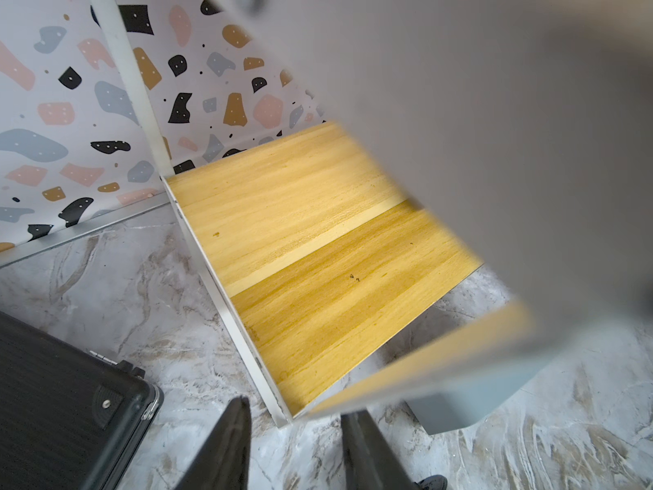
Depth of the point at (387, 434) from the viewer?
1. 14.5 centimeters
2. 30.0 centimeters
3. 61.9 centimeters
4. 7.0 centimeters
2

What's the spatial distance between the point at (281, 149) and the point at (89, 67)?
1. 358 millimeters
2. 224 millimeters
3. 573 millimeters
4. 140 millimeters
2

